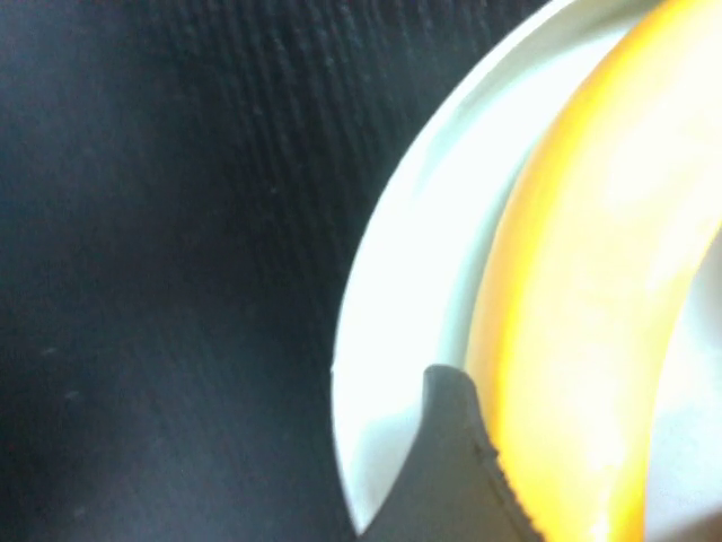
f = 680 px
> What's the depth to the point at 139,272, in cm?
17.6 cm
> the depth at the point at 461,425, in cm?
8.8 cm
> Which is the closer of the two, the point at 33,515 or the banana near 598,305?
The banana near 598,305
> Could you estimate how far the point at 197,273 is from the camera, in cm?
17.5 cm
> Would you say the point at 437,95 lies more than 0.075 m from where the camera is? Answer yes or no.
Yes
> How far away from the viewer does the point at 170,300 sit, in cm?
17.8 cm
